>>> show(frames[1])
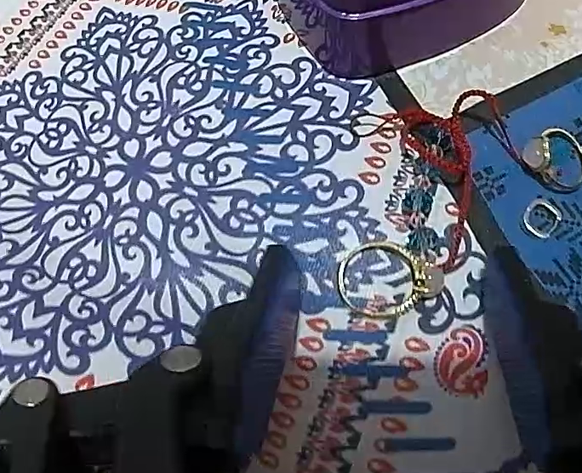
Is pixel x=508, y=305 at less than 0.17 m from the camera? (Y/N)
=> Y.
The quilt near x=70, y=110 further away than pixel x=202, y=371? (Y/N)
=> Y.
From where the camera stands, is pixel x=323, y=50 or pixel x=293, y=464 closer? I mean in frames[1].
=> It's pixel x=293, y=464.
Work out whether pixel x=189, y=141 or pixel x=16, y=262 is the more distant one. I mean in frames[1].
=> Pixel x=189, y=141 is farther.
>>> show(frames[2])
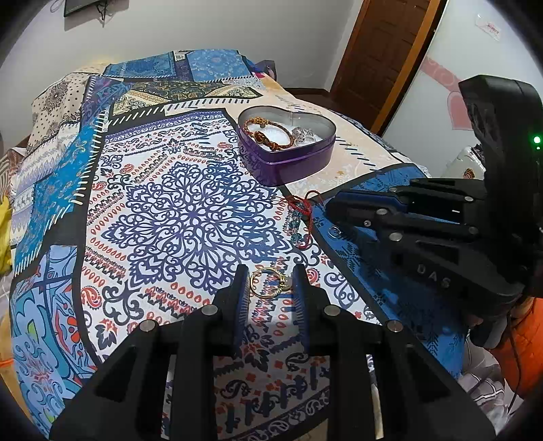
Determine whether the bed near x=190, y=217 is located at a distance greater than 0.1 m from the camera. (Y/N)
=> Y.
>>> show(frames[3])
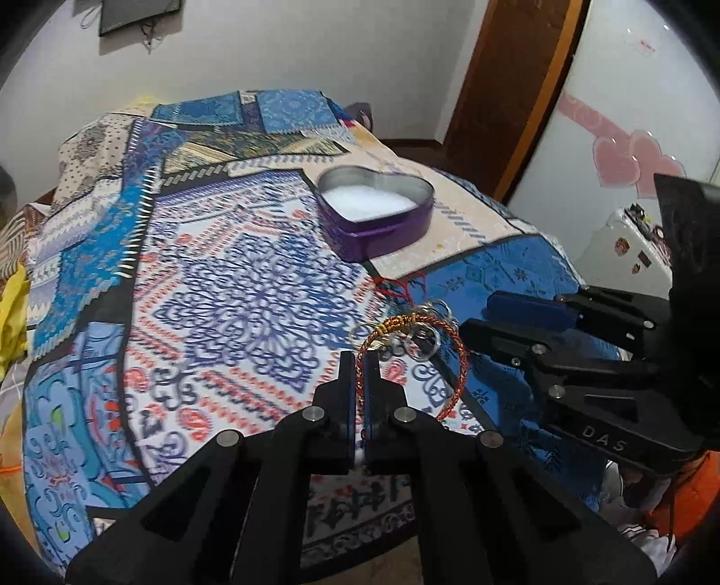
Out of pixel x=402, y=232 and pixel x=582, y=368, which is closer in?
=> pixel x=582, y=368
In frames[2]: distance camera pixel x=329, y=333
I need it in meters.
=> Around 0.068 m.
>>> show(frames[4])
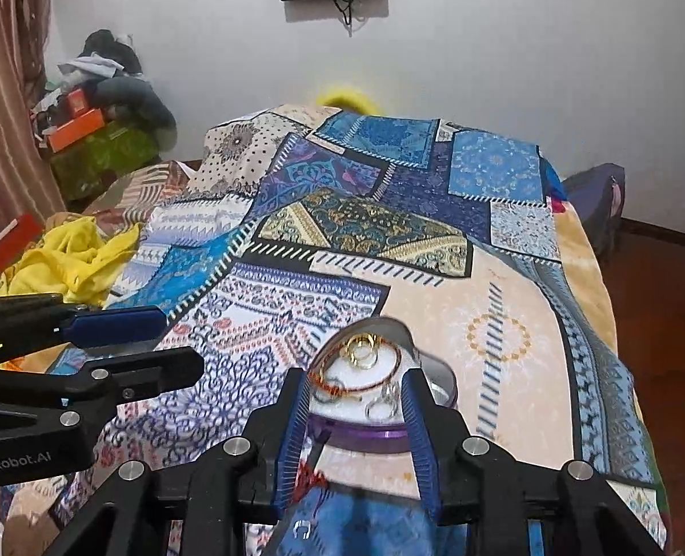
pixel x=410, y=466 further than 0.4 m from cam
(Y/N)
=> N.
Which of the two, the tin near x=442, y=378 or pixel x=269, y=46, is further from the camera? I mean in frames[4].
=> Pixel x=269, y=46, I'd say.
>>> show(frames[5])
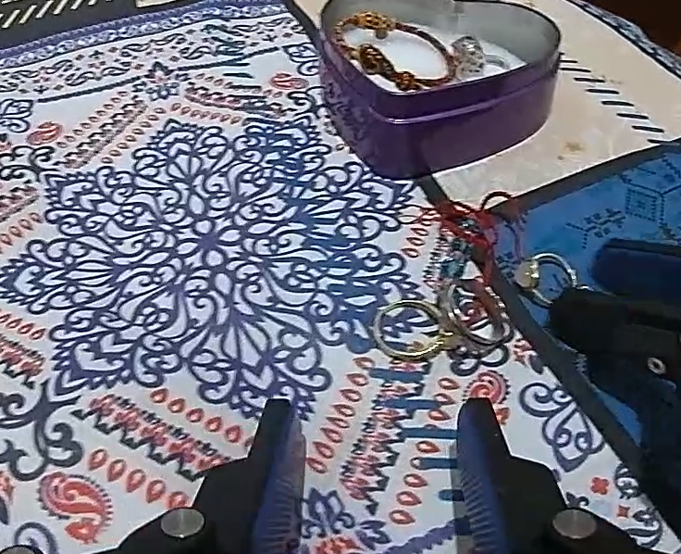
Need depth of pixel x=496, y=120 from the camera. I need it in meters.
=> Roughly 0.192 m from the viewpoint.
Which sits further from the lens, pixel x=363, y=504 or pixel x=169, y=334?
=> That would be pixel x=169, y=334.
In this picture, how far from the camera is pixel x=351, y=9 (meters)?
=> Roughly 0.226 m from the viewpoint.
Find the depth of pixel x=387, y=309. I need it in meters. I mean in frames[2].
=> It's roughly 0.113 m from the lens.
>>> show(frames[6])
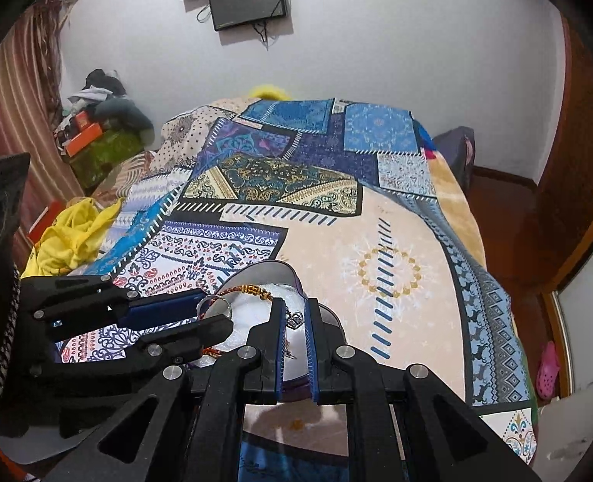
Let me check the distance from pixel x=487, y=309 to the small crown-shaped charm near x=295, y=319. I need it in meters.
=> Somewhere around 0.165 m.
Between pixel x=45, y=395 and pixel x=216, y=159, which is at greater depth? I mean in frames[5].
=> Pixel x=216, y=159 is more distant.
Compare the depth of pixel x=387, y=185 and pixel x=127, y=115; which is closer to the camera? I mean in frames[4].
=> Pixel x=387, y=185 is closer to the camera.
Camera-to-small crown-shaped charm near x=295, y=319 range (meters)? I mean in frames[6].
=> I'd say 0.147 m.
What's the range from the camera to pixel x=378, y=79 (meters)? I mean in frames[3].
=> About 1.341 m.
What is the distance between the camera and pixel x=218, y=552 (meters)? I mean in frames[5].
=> Close to 0.076 m.
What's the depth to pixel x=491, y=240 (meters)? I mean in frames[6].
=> Roughly 0.938 m from the viewpoint.
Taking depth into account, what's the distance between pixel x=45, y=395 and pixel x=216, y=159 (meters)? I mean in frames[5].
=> That's roughly 0.110 m.
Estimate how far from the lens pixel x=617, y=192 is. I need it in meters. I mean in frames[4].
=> Roughly 1.013 m.
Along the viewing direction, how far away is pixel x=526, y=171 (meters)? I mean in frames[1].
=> Pixel x=526, y=171 sits about 0.131 m away.
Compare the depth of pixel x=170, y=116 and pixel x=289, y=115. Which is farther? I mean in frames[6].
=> Pixel x=170, y=116, it's more distant.
